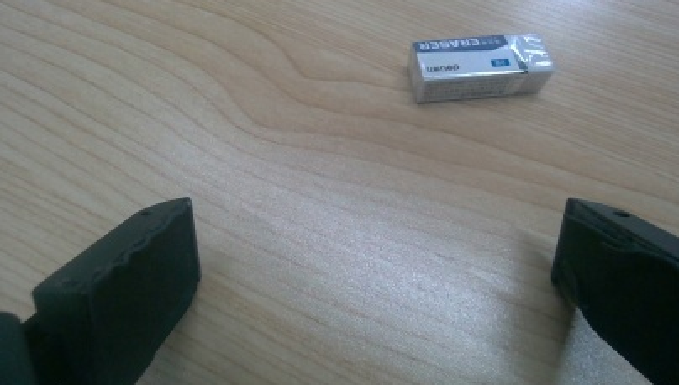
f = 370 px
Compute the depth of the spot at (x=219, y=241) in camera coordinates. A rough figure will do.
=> 10 cm
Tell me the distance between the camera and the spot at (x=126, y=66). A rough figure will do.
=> 13 cm
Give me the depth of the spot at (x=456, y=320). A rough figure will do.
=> 9 cm
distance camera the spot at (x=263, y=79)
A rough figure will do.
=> 13 cm
